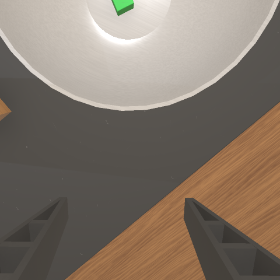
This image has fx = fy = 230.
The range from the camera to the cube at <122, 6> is 199 mm.
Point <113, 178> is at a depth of 262 mm.
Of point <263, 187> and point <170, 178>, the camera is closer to point <170, 178>.
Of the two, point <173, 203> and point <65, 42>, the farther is point <173, 203>.
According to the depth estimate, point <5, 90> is 229 mm from the camera.
